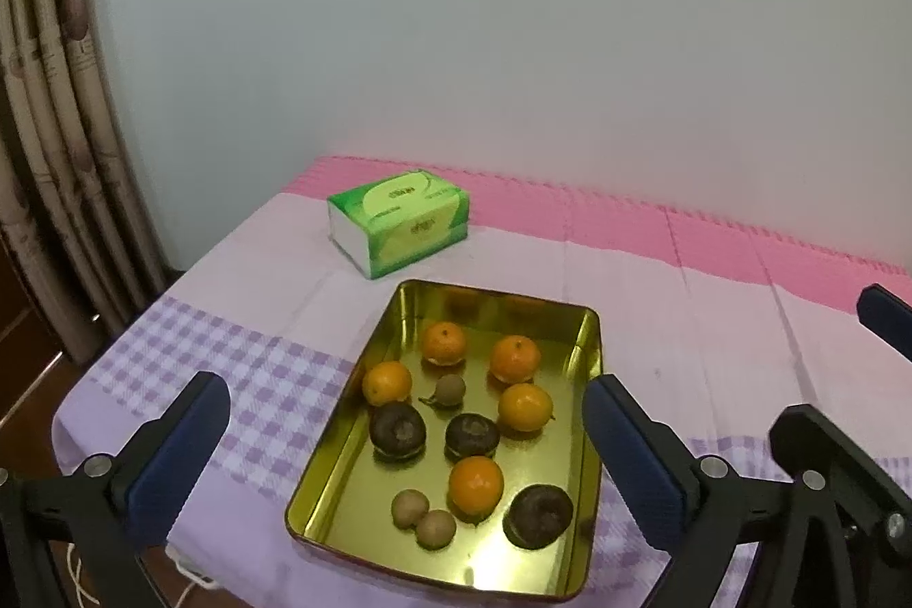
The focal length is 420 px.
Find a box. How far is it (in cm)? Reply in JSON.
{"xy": [393, 223], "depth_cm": 42.2}
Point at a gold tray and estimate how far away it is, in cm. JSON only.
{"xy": [340, 507], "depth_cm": 24.6}
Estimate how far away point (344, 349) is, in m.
0.362
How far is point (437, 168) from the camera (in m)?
0.652
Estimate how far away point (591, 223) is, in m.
0.514
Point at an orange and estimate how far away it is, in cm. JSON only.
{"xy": [476, 485], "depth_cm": 22.9}
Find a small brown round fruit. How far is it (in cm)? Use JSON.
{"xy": [435, 531], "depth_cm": 21.5}
